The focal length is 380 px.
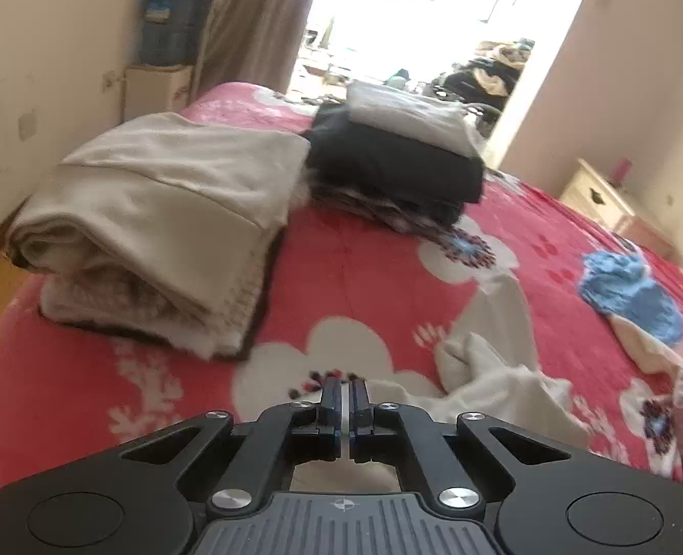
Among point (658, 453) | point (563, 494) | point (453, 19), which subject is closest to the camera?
point (563, 494)

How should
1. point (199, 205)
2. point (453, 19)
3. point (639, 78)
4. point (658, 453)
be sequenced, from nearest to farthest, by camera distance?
1. point (199, 205)
2. point (658, 453)
3. point (639, 78)
4. point (453, 19)

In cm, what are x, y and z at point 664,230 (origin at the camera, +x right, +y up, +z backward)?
(151.6, 24.4, -131.6)

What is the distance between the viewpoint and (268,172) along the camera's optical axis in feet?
1.28

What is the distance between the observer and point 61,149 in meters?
1.08

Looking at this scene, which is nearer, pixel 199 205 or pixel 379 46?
pixel 199 205

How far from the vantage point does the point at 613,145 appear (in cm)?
159.9

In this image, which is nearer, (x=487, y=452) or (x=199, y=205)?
(x=487, y=452)

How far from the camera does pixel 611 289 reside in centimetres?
67.8

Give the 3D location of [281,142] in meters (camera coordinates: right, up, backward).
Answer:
(-0.071, 0.161, -0.433)

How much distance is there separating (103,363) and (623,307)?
0.88 meters

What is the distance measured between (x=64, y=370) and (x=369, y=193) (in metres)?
0.47

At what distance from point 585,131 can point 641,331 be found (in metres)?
1.52

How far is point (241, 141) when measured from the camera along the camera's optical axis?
426 mm

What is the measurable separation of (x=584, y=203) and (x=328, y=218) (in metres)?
1.53

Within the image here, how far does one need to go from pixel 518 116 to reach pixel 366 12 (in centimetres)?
140.9

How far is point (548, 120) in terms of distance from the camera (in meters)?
1.61

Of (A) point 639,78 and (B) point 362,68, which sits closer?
(A) point 639,78

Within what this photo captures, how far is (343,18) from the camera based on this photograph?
2281 mm

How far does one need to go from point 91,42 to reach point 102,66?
0.15 meters

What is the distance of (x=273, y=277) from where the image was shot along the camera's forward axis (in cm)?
44.9

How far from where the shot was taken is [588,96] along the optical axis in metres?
1.49

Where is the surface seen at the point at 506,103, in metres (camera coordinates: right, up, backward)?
(0.915, 0.984, -1.847)
